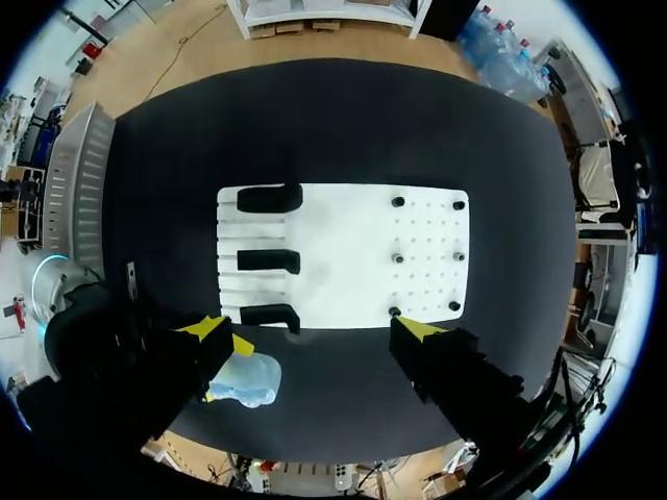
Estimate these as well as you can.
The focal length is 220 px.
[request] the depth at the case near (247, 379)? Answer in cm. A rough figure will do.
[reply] 9 centimeters.
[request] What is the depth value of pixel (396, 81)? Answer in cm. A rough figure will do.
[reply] 22 centimeters.
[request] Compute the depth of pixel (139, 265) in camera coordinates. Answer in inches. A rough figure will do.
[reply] 9 inches.
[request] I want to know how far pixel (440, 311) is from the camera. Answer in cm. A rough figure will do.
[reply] 23 centimeters.
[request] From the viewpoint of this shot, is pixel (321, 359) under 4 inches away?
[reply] No.
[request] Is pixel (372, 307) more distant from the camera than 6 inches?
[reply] Yes.
